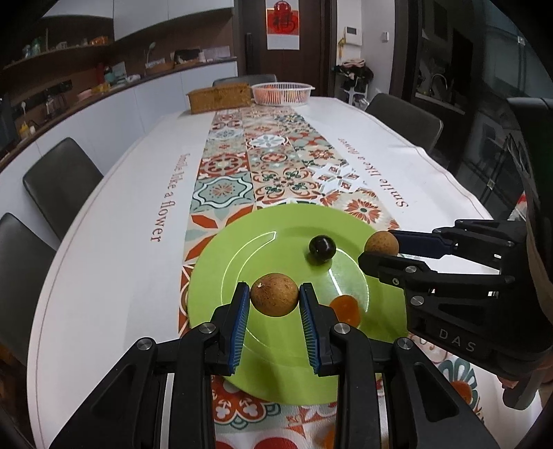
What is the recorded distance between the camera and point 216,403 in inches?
5.11

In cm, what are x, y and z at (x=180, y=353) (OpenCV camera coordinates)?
(-3.2, 4.1, 6.0)

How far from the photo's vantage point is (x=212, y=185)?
1.110 feet

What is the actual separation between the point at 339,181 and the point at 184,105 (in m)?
1.694

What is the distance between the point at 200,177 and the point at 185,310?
0.831 feet

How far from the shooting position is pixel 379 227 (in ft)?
0.861

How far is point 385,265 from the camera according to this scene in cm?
12.3

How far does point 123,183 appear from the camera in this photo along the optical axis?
378 mm

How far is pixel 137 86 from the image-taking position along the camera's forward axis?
1153 mm

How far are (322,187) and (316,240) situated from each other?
0.141 meters

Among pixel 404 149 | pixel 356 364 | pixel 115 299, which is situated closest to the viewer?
pixel 356 364

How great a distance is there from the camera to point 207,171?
1.232 ft

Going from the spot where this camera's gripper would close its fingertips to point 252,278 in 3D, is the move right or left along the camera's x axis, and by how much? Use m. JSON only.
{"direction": "left", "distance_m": 0.021}

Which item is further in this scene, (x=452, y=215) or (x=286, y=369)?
(x=452, y=215)

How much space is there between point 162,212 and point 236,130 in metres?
0.344

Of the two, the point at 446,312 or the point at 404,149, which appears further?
the point at 404,149

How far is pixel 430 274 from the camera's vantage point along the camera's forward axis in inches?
3.56

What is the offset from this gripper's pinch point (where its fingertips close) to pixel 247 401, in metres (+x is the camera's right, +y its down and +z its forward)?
(-0.021, 0.101, 0.002)

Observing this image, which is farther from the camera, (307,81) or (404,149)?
(307,81)

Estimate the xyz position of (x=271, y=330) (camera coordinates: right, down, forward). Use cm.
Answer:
(-0.2, 8.4, 17.3)

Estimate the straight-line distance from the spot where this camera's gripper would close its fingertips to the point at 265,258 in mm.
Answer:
96

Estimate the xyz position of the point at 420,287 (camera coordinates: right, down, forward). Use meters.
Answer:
(0.075, 0.027, 0.087)

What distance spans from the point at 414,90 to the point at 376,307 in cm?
200.5

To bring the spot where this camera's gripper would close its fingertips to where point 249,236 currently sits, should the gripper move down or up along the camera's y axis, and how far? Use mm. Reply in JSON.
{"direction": "up", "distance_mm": 33}

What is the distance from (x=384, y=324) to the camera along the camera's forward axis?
0.526ft

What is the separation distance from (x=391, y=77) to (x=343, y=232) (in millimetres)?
1865

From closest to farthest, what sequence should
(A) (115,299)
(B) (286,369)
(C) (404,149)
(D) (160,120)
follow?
(B) (286,369), (A) (115,299), (C) (404,149), (D) (160,120)
